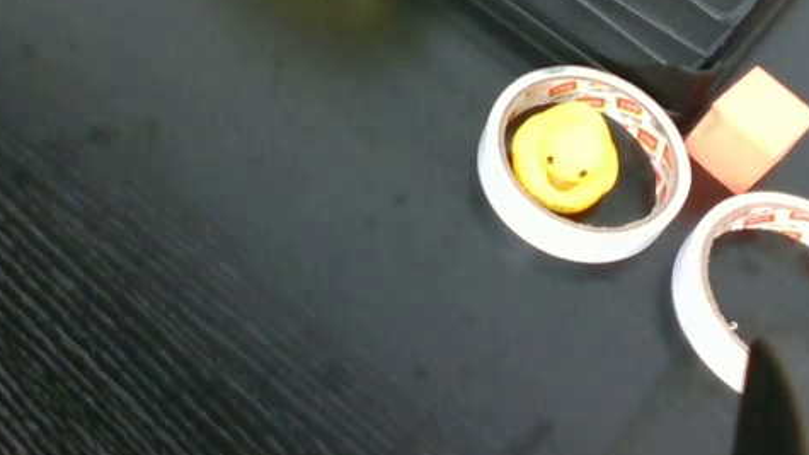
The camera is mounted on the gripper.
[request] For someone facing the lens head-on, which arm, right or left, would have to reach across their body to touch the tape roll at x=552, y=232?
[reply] Right.
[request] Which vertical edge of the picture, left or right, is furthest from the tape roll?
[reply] Left.
